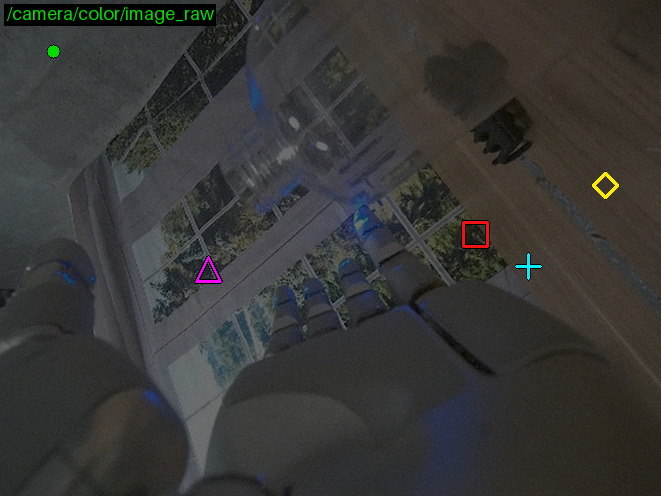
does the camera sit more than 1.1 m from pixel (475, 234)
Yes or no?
no
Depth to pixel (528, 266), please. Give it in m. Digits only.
0.424
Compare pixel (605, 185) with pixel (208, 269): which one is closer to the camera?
pixel (605, 185)
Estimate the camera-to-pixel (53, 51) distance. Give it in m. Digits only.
0.738
